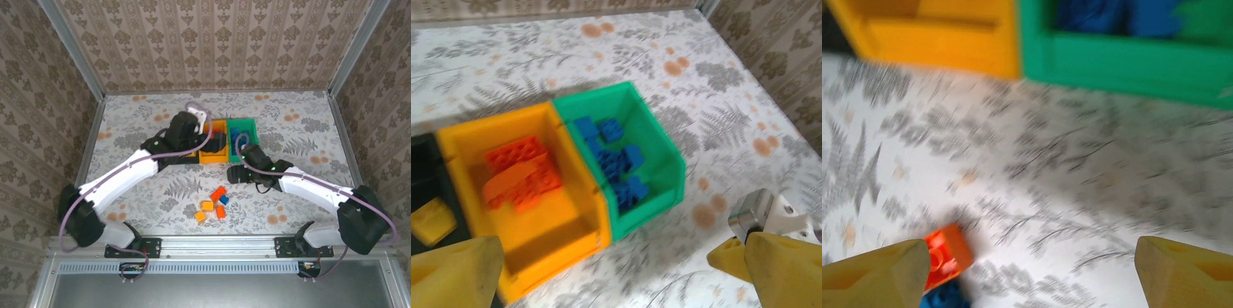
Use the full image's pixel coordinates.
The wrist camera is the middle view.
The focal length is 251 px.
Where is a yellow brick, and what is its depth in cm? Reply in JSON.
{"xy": [430, 220], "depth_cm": 25.1}
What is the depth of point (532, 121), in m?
0.296
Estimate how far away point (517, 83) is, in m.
0.390
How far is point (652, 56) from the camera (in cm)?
51.7
